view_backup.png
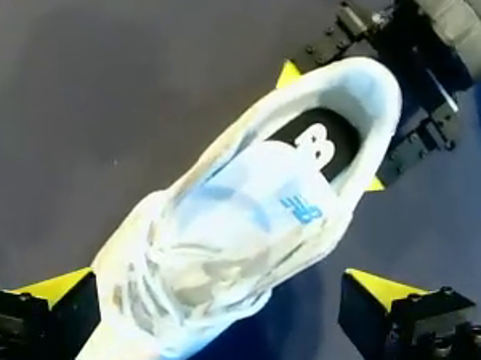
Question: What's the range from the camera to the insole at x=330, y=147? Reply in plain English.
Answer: About 24.8 cm.

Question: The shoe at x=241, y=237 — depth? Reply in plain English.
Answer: Somewhere near 18.1 cm.

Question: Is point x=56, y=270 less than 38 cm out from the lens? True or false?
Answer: True

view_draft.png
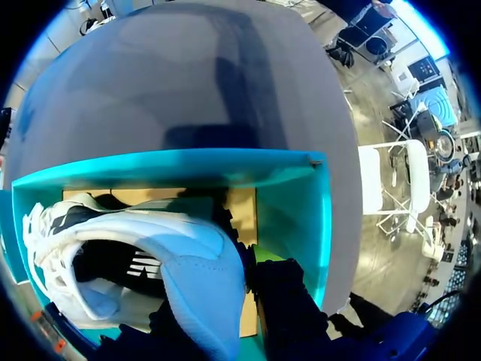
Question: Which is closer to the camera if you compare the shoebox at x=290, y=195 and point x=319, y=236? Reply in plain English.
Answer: The closer one is point x=319, y=236.

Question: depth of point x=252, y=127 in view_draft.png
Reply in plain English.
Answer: Roughly 22.4 cm.

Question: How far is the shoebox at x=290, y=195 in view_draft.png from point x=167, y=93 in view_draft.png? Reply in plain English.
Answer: approx 23.4 cm

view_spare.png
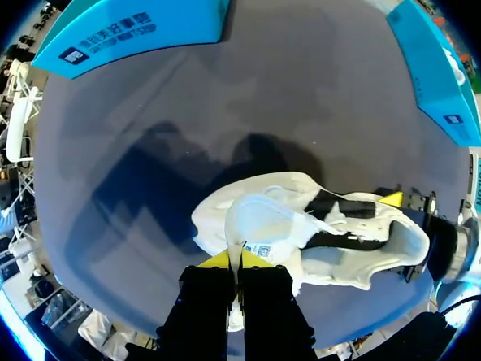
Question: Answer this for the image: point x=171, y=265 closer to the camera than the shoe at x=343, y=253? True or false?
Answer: False

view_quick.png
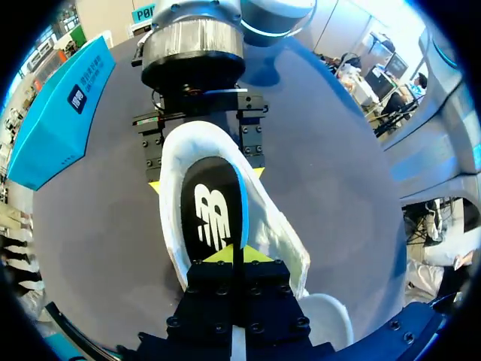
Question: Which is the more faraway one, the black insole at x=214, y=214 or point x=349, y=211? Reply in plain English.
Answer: Point x=349, y=211, I'd say.

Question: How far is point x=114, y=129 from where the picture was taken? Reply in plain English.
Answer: It's roughly 21.6 cm from the lens.

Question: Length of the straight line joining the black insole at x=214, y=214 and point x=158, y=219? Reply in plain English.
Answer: Just about 11.2 cm.

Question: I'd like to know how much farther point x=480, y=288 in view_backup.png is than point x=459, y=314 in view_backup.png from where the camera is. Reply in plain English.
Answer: Roughly 21.3 cm farther from the camera.

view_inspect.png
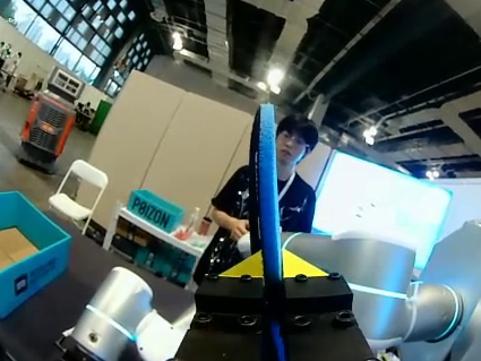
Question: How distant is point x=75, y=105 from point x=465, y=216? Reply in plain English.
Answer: About 553.1 cm, straight-line.

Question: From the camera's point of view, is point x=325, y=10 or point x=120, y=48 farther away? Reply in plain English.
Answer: Point x=120, y=48 is farther.

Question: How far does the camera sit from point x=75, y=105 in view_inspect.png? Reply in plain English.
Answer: Maybe 292.6 cm.

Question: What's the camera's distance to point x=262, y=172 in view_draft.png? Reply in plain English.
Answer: It's about 9.0 cm away.

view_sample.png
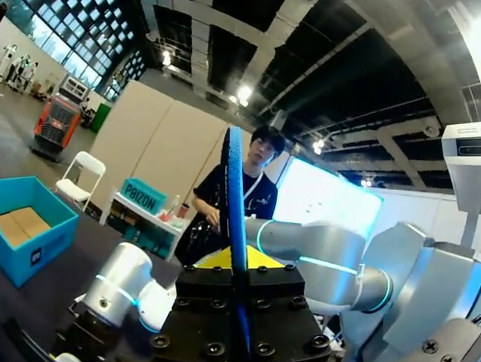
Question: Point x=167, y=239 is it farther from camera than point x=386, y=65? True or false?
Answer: False

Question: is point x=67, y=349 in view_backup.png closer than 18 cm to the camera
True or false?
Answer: True

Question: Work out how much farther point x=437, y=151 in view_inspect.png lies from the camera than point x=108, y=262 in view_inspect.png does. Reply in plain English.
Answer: Close to 371.0 cm.

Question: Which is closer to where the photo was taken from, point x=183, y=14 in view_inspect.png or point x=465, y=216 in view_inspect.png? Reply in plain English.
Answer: I'd say point x=465, y=216 in view_inspect.png.

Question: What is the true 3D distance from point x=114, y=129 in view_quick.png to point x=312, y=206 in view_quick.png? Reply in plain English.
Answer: approx 36.3 cm

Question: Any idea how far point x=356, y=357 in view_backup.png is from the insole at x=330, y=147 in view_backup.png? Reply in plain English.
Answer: That's roughly 18.8 cm.

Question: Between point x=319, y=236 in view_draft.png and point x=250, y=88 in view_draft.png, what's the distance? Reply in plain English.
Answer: 24.2 cm or so.

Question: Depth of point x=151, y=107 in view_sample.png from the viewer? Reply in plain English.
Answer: Depth: 212.7 cm.

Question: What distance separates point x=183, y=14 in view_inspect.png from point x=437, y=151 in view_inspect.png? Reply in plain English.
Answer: The distance is about 746.2 cm.

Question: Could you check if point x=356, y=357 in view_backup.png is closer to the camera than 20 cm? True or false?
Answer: False

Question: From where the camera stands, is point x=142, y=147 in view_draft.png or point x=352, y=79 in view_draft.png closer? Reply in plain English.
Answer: Point x=142, y=147 in view_draft.png is nearer.

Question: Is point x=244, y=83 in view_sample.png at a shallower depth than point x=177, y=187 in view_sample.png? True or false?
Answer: False

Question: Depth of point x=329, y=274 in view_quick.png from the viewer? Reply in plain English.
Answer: Somewhere near 18.2 cm.

